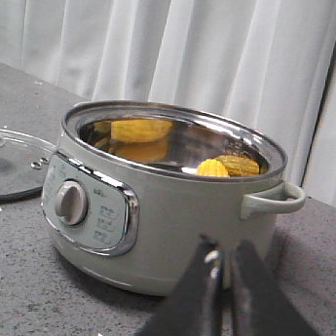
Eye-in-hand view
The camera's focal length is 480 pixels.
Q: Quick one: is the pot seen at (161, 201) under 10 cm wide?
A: No
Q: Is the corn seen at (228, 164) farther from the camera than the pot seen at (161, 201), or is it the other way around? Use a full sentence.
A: Of the corn seen at (228, 164) and the pot seen at (161, 201), the more distant from the viewpoint is the corn.
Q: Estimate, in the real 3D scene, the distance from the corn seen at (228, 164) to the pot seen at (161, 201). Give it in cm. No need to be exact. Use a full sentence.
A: The distance of the corn seen at (228, 164) from the pot seen at (161, 201) is about 19 cm.
